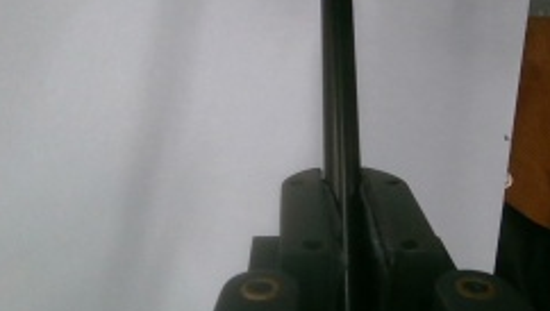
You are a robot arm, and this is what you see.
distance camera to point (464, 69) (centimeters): 20.7
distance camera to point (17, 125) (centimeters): 16.9
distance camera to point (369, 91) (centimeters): 19.6
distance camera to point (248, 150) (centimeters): 17.9
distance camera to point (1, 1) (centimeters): 18.6
